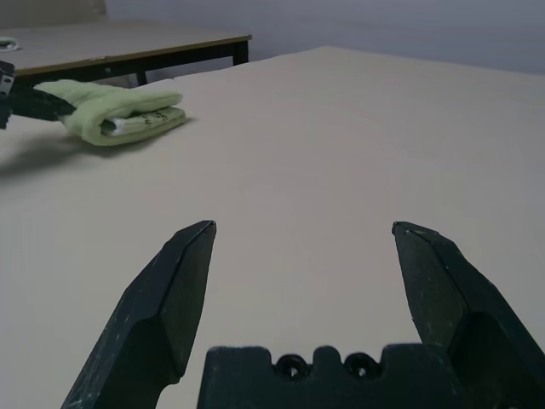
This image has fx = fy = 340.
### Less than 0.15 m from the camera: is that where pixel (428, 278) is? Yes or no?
Yes

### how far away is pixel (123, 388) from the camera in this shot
0.069 m

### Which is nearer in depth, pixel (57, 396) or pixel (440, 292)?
Pixel (440, 292)

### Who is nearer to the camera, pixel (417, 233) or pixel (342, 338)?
Pixel (417, 233)

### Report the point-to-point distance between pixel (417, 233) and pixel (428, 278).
0.015 m

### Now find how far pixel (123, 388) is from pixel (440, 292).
0.080 m

